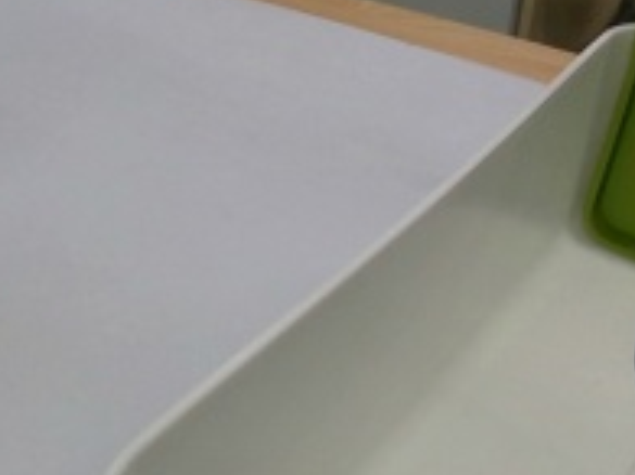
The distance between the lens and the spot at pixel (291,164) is 37.9 cm.
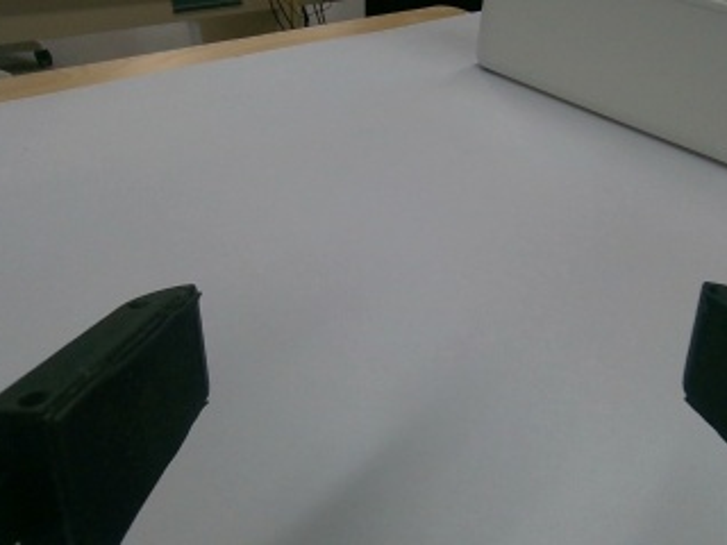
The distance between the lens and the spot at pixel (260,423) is 16.5 cm.
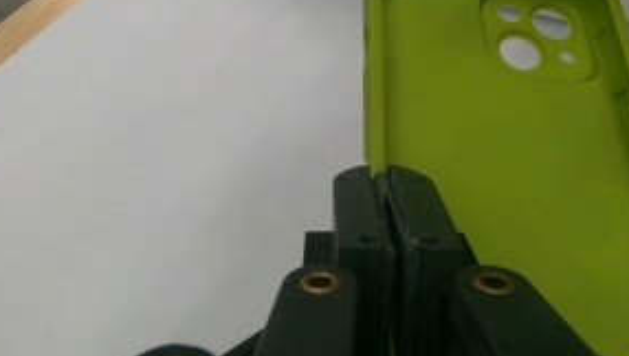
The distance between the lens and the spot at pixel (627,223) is 10.1 cm.
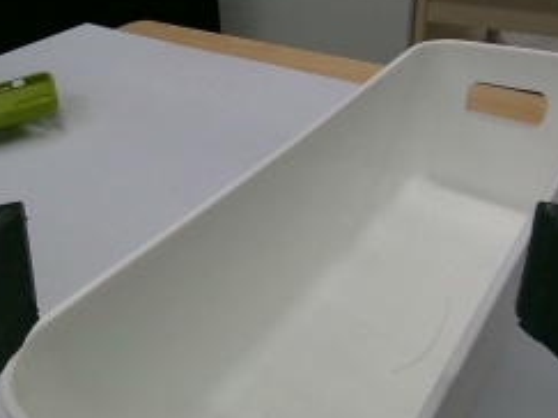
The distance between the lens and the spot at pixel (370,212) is 30.1 cm.
